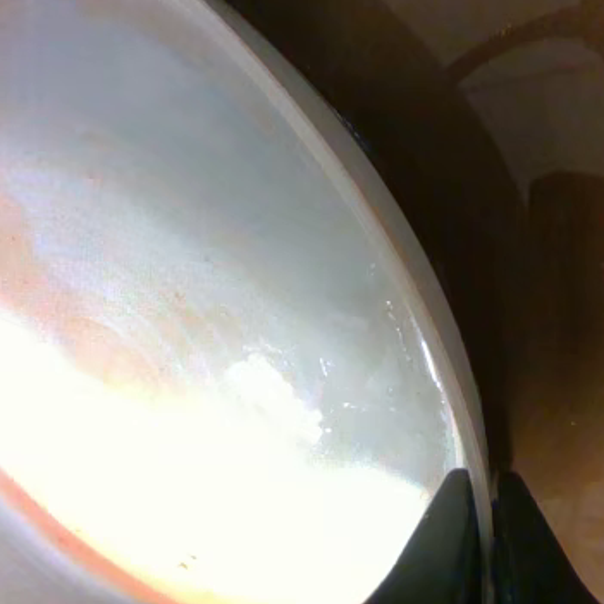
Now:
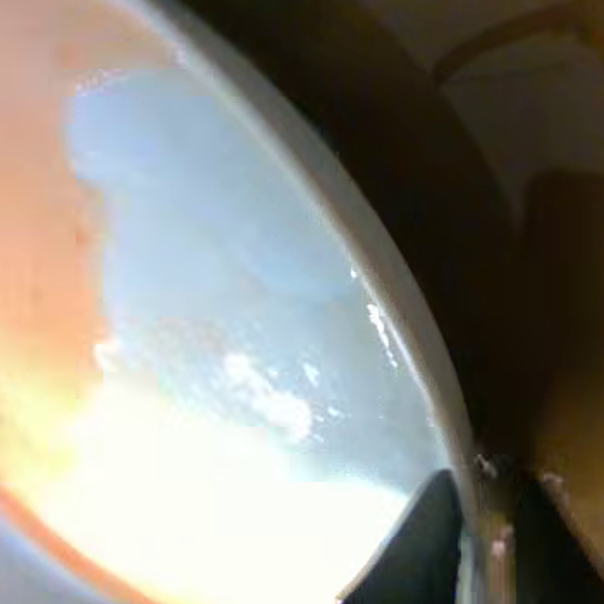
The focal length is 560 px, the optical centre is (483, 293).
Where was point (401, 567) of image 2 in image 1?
on the gripper
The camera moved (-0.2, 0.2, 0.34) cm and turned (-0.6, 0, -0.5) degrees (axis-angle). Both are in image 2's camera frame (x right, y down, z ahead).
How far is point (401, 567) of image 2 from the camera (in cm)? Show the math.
In image 1: it moves with the camera, so can't triangulate
Depth ≈ 6.2 cm
